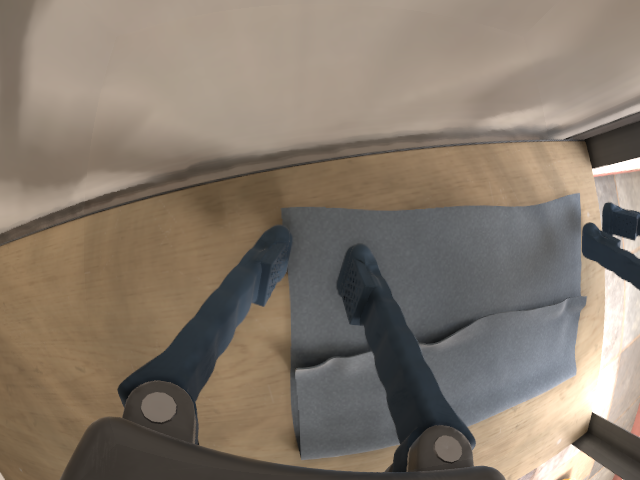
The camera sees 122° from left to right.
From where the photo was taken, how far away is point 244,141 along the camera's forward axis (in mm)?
183

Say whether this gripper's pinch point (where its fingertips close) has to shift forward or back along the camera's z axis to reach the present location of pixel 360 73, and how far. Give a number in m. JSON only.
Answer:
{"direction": "back", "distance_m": 0.055}

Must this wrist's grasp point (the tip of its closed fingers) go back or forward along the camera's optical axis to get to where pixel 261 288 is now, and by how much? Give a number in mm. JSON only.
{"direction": "back", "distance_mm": 36}

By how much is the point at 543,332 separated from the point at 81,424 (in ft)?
1.512

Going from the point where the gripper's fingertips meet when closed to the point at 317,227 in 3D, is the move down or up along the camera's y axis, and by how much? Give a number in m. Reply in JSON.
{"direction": "up", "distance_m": 0.020}

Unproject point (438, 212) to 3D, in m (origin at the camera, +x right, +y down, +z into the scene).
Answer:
(0.090, -0.021, 0.216)

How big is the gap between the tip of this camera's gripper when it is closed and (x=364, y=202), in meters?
0.063

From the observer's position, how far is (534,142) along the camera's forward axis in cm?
22.8

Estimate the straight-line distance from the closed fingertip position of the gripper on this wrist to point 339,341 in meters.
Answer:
0.072

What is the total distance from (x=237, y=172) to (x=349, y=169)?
0.104 meters

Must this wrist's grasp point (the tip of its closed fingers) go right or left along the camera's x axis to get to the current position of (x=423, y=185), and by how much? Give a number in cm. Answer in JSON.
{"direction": "right", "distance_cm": 8.1}

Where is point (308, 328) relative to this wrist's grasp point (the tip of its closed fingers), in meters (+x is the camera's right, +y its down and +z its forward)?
(-0.006, 0.051, 0.031)

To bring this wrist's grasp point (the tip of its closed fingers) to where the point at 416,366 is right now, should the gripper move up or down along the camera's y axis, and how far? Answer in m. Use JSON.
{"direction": "down", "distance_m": 0.034}

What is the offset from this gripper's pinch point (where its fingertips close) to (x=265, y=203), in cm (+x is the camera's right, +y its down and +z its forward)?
(-3.5, -3.7, 3.1)

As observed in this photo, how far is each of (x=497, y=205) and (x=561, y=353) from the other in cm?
18.0

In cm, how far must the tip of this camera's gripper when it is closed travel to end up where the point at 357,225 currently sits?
5.0

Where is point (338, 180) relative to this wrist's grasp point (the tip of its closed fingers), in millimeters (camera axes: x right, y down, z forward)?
(16, -54, 35)

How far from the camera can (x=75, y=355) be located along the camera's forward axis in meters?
0.191

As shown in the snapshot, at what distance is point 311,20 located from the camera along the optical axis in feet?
0.262

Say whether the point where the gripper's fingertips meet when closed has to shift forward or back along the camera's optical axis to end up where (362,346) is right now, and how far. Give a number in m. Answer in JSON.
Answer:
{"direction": "forward", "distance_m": 0.035}
